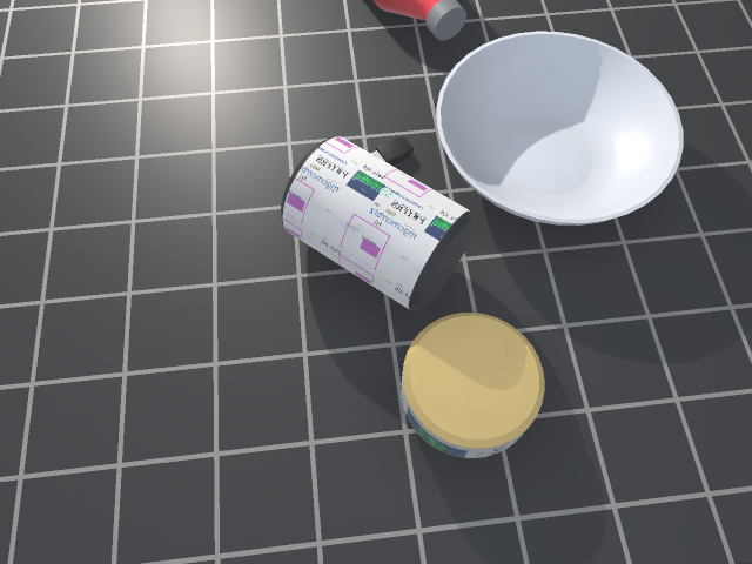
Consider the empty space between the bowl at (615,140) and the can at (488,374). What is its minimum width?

Around 2.8 inches.

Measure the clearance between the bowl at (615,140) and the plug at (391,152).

Around 1.2 inches.

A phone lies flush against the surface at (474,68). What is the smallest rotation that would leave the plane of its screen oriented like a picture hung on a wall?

Around 29 degrees.

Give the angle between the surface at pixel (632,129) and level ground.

Around 44 degrees.

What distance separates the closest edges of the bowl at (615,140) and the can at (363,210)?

Around 0.7 inches.

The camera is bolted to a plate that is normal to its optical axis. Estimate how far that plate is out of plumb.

Around 63 degrees.

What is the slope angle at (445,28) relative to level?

Around 90 degrees.

